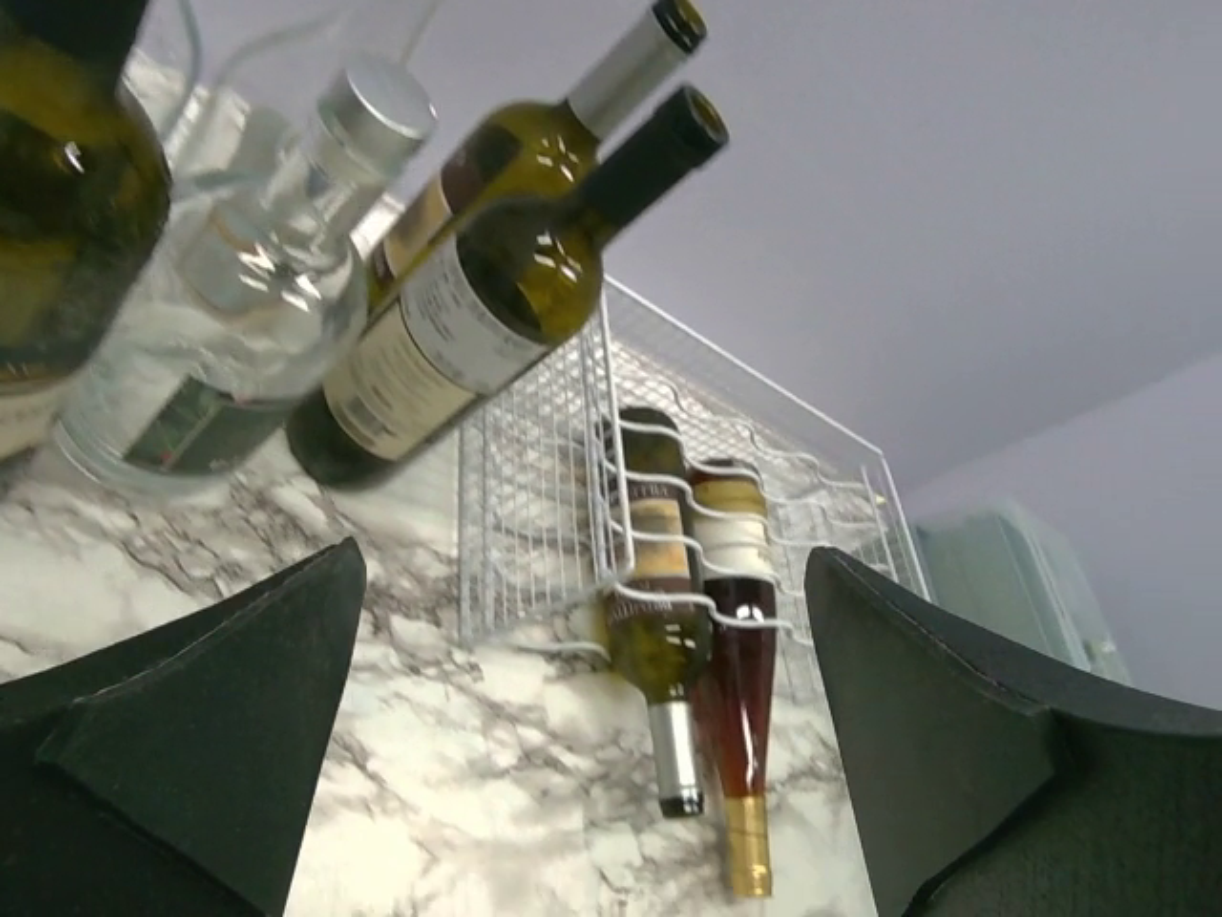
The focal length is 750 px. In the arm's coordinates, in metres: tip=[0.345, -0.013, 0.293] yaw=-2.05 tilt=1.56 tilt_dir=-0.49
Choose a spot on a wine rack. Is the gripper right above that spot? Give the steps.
Wine rack: pixel (545, 545)
Spot straight below the gripper: (130, 820)
Error right in the image ≈ 0.199 m
Error up in the image ≈ 0.220 m
Image right, in the arm's axes = (cos(yaw), sin(yaw)) = (cos(-2.05), sin(-2.05)) = (-0.461, -0.887)
Image up, in the arm's axes = (-sin(yaw), cos(yaw)) = (0.887, -0.461)
Move = error right × image right + error up × image up = 0.199 × (-0.461, -0.887) + 0.220 × (0.887, -0.461) = (0.103, -0.278) m
Target = tip + move = (0.345, -0.013) + (0.103, -0.278) = (0.448, -0.291) m
Length of the move = √(0.103² + (-0.278)²) = 0.296 m
Lined up (within 0.02 m)? 0.296 ≥ 0.02, so no
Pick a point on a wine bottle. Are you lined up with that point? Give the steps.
Wine bottle: pixel (531, 148)
Spot straight below the gripper: (130, 820)
Error right in the image ≈ 0.018 m
Error up in the image ≈ 0.284 m
Image right, in the arm's axes = (cos(yaw), sin(yaw)) = (cos(-2.05), sin(-2.05)) = (-0.461, -0.887)
Image up, in the arm's axes = (-sin(yaw), cos(yaw)) = (0.887, -0.461)
Move = error right × image right + error up × image up = 0.018 × (-0.461, -0.887) + 0.284 × (0.887, -0.461) = (0.244, -0.147) m
Target = tip + move = (0.345, -0.013) + (0.244, -0.147) = (0.589, -0.160) m
Length of the move = √(0.244² + (-0.147)²) = 0.285 m
Lined up (within 0.02 m)? 0.285 ≥ 0.02, so no
